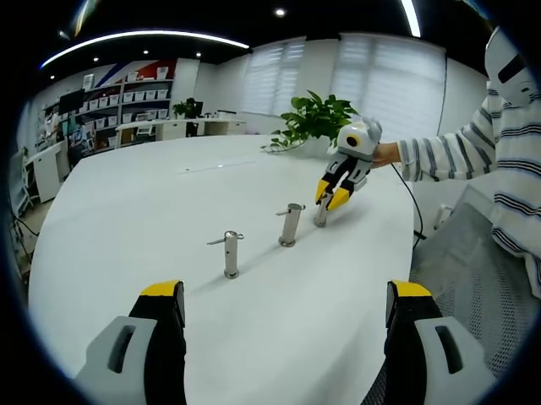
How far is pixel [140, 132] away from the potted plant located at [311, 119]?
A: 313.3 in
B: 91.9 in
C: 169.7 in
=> C
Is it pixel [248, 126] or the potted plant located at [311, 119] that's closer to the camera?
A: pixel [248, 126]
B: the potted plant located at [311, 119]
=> B
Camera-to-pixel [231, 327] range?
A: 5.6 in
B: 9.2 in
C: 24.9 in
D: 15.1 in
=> A
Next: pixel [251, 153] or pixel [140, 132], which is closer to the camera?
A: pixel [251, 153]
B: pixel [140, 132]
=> A
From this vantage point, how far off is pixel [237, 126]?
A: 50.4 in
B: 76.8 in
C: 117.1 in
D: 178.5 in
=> C
